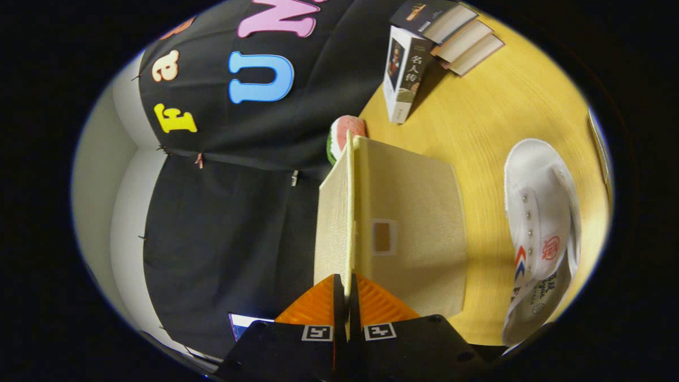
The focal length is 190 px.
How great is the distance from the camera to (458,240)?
209 millimetres

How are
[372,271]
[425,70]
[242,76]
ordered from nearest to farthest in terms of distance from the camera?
[372,271]
[425,70]
[242,76]

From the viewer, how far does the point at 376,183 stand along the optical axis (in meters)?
0.184

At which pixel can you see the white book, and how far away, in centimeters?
(405, 81), 28.7 centimeters

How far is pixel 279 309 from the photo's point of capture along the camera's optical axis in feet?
2.771

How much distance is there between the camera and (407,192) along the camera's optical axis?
7.74 inches

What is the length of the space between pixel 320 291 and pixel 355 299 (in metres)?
0.026

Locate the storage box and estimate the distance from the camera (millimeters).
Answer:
[413,231], 182 millimeters

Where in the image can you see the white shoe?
[541, 237]

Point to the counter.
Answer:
[504, 106]

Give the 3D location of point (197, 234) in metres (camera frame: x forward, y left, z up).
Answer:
(0.934, 0.941, -0.310)

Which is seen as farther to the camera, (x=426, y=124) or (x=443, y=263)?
(x=426, y=124)

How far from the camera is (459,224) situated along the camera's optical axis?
0.220 m

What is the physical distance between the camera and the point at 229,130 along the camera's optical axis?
879 millimetres

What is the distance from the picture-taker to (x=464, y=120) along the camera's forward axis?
0.245 metres

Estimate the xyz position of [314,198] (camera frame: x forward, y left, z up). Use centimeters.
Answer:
(115.4, 15.6, -5.6)

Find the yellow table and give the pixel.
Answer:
[487,124]

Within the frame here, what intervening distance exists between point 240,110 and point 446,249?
1004 millimetres

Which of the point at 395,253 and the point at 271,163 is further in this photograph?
the point at 271,163

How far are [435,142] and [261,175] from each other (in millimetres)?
1105

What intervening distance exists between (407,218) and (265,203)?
1067 mm

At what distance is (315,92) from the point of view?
0.683 m
